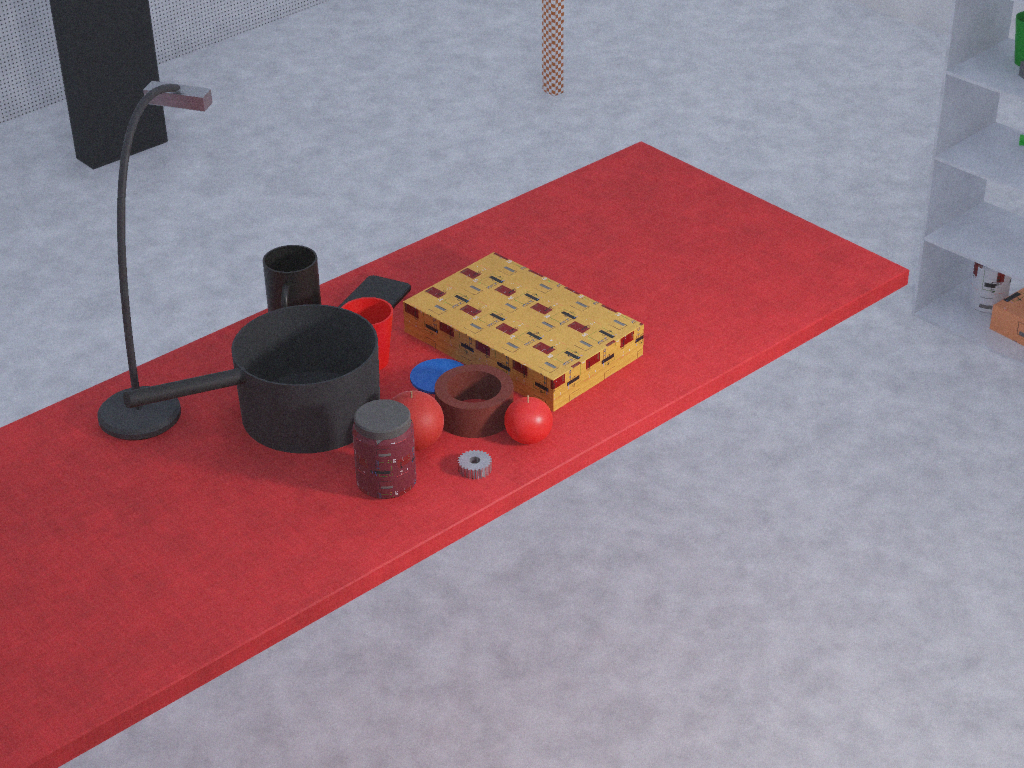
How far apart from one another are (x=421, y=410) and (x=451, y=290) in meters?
0.329

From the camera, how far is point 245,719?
3280mm

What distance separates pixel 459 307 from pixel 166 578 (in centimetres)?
64.2

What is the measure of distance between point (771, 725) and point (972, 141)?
157.4cm

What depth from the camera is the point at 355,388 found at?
2.461 metres

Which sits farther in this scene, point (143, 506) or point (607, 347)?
point (607, 347)

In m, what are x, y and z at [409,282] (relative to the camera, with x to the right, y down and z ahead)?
(-0.159, -0.158, 2.845)

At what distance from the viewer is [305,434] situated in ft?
8.097

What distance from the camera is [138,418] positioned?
2529 mm

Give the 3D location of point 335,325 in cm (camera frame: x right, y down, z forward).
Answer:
(-25.0, -8.3, 259.1)

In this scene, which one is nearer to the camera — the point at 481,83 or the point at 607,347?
the point at 607,347

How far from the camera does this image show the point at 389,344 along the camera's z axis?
8.670ft

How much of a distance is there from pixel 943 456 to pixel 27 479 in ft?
6.965

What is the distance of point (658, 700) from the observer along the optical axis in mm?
3304

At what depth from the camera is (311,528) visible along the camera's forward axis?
235.6cm

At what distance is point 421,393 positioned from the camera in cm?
246.9

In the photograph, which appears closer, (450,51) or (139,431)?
(139,431)
